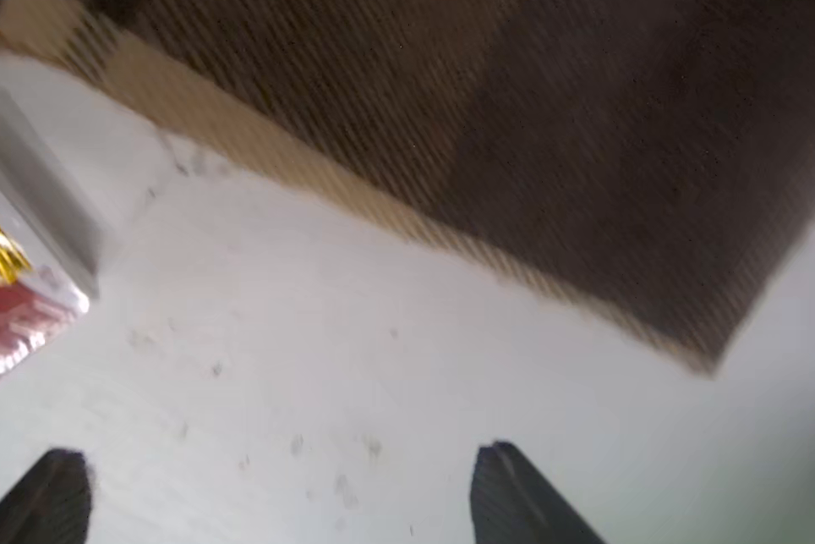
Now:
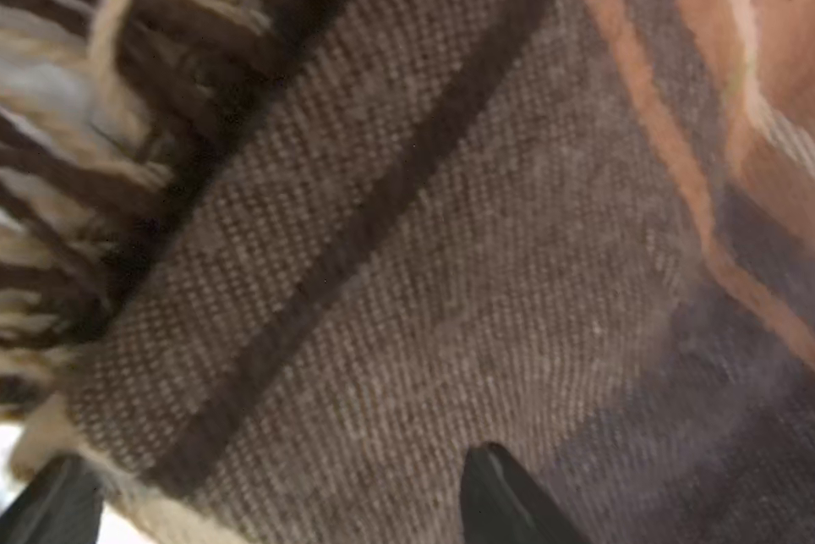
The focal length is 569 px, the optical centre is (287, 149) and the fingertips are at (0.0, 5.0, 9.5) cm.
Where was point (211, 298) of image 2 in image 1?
out of view
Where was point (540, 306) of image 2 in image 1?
out of view
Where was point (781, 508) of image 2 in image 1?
[749, 37]
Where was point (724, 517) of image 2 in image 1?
[695, 66]
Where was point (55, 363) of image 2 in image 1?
out of view
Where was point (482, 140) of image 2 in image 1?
out of view
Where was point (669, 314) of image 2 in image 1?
out of view
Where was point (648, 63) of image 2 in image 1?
out of view
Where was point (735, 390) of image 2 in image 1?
out of view
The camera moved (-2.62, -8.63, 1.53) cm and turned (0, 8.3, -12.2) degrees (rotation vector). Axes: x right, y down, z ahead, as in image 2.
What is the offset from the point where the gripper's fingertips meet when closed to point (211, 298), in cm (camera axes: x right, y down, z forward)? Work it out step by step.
Match in image 1: out of view, so can't triangulate
Depth by eye ≈ 9.0 cm
Right of the camera ≈ -1.2 cm
Down from the camera ≈ 2.2 cm
From the fingertips = (right, down, depth) - fingertips = (-1.2, 2.2, 9.0) - (0.0, 5.0, 9.5) = (-1.2, -2.8, -0.5) cm
Is that point where the fingertips would close? no
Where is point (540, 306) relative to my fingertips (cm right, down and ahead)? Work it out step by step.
Match in image 1: out of view, so can't triangulate
Depth by eye ≈ 11.2 cm
Right of the camera ≈ 5.0 cm
Down from the camera ≈ 2.9 cm
From the fingertips = (right, down, depth) - fingertips = (5.0, 2.9, 11.2) - (0.0, 5.0, 9.5) = (5.0, -2.1, 1.7) cm
Is that point where the fingertips would close? no
